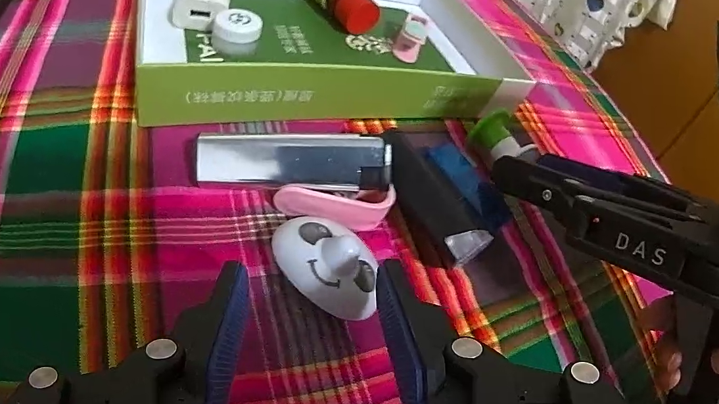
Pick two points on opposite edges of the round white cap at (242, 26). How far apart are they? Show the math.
Actual size ≈ 2.8 cm
Edges: (211, 26), (263, 26)
Apparent size = 263 − 211 = 52 px
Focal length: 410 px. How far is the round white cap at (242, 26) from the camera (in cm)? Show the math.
Depth = focal length × actual size ÷ apparent size = 410 × 2.8 ÷ 52 = 22.1 cm
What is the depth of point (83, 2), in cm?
22.5
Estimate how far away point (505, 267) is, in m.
0.176
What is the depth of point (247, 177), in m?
0.157
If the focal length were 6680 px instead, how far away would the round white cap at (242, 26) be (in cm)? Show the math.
Depth = focal length × actual size ÷ apparent size = 6680 × 2.8 ÷ 52 = 359.7 cm
